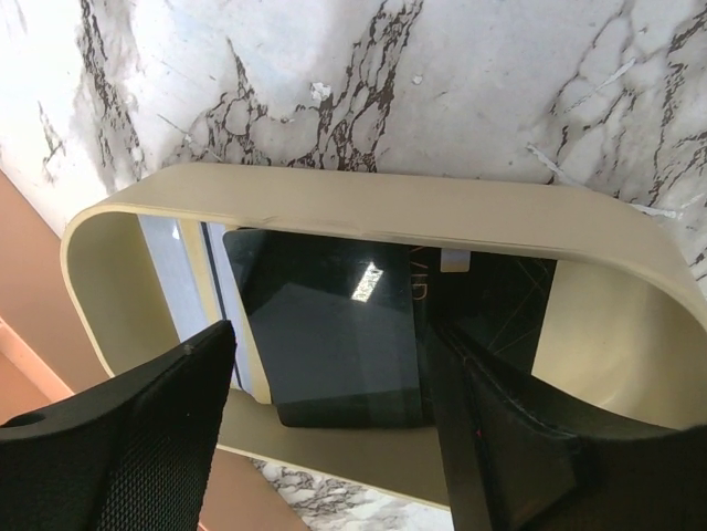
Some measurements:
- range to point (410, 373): 6.1 inches
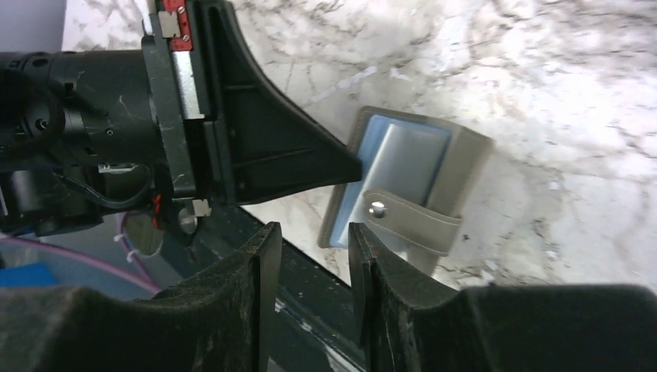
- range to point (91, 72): 5.8 inches
